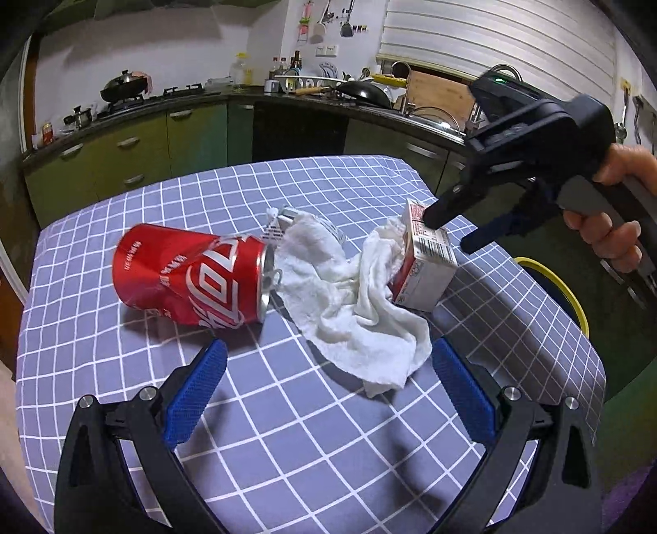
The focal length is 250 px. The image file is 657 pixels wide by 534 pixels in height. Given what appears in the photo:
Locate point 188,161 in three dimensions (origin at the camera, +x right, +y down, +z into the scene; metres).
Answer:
(-0.804, -0.643, 1.216)

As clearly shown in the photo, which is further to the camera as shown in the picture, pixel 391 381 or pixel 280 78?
pixel 280 78

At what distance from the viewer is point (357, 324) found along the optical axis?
0.171 metres

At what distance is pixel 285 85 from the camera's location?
1.170 m

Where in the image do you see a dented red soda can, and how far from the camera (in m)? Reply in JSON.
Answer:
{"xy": [192, 275], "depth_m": 0.130}

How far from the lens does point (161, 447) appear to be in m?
0.043

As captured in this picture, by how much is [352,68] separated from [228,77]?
3.361 ft

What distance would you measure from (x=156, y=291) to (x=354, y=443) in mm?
152

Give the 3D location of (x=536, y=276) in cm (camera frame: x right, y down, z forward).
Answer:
(45.7, 1.2, 41.0)

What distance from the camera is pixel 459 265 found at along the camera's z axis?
0.878ft

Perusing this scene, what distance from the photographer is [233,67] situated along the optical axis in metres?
1.421

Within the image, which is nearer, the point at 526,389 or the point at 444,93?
the point at 526,389

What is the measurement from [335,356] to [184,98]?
153.9 centimetres

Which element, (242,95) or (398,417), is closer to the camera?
(398,417)

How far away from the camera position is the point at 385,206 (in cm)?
34.5

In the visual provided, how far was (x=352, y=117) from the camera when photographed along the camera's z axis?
0.829m

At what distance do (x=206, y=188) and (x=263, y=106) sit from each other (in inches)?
41.81

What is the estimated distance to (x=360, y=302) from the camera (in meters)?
0.181

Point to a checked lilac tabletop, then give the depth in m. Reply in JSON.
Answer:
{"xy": [287, 431], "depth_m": 0.123}

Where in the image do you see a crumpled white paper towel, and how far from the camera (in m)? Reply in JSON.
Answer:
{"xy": [352, 304], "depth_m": 0.190}

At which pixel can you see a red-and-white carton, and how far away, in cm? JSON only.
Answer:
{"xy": [427, 267], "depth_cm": 17.7}
